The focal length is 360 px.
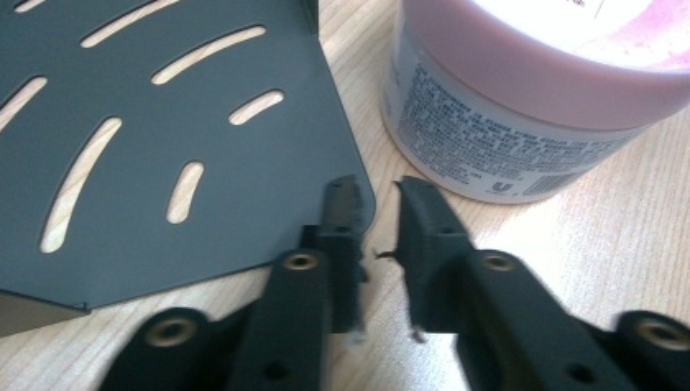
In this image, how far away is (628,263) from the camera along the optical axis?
13.0 cm

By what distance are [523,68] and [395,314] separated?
8.1 centimetres

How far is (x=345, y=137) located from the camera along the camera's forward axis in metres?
0.14

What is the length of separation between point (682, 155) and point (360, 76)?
144mm

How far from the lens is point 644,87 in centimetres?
7.7

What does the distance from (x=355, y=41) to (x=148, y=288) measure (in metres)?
0.14

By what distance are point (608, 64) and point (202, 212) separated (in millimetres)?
122

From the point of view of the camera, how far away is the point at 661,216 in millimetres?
140

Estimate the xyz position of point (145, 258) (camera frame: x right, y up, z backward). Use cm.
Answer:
(-6.6, -2.1, -11.6)

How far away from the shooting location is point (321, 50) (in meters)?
0.16

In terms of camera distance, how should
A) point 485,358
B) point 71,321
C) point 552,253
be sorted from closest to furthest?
point 485,358 < point 71,321 < point 552,253

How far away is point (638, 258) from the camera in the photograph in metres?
0.13

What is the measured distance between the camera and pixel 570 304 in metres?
0.12

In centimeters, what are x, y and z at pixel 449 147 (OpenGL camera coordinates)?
(3.4, 1.6, -11.5)

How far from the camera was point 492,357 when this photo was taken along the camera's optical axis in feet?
0.20

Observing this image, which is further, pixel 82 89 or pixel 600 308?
pixel 82 89

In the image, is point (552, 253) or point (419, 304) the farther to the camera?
point (552, 253)

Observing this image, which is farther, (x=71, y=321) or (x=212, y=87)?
(x=212, y=87)

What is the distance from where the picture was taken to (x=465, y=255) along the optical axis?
0.07m

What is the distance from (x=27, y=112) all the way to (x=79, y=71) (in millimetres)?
26

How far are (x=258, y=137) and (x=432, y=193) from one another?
0.08 metres

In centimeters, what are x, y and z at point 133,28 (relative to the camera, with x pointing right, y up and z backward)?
(-9.6, 7.6, -16.1)

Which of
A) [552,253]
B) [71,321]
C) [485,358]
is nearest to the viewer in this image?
[485,358]
